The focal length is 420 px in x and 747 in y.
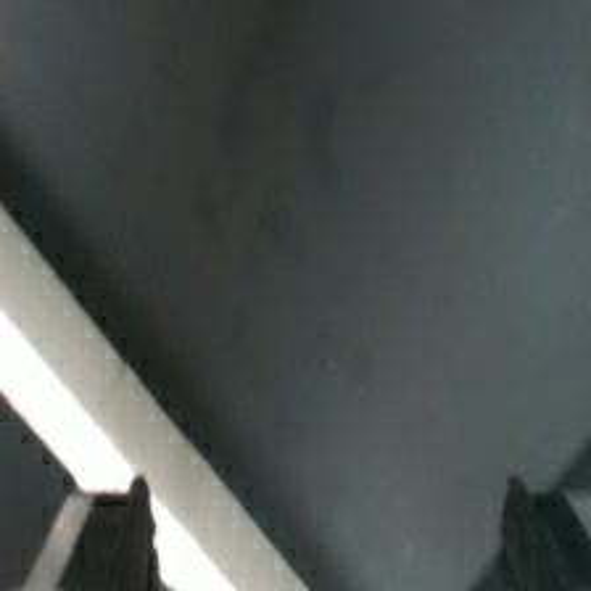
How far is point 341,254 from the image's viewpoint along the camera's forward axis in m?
0.18

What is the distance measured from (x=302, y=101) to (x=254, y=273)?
48mm

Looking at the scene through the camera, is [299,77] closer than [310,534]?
Yes

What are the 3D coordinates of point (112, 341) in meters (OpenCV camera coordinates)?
(-0.089, 0.014, 0.198)

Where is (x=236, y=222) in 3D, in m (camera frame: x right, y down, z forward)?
(-0.028, -0.017, 0.183)

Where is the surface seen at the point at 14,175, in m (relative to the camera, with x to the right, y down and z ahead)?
(-0.125, -0.029, 0.183)

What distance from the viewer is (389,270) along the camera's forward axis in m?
0.18

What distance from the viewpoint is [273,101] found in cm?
17.0

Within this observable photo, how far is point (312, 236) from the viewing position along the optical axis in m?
0.18

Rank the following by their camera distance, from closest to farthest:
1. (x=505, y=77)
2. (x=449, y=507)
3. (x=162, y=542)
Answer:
(x=505, y=77)
(x=162, y=542)
(x=449, y=507)

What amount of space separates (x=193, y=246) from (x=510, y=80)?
136mm

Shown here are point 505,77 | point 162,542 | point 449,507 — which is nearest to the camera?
point 505,77

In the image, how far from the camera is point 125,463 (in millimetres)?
180

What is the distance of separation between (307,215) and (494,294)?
0.278 feet

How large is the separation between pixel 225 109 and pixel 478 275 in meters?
0.12

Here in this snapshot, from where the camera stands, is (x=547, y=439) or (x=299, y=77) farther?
(x=547, y=439)

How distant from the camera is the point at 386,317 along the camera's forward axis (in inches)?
7.44

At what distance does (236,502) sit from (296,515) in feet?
0.10

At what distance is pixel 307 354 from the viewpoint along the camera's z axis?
19.5 cm

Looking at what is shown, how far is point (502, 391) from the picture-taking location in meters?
0.19

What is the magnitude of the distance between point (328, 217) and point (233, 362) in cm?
6.0

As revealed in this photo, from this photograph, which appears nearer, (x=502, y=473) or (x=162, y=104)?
(x=162, y=104)

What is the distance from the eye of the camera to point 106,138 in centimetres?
17.8
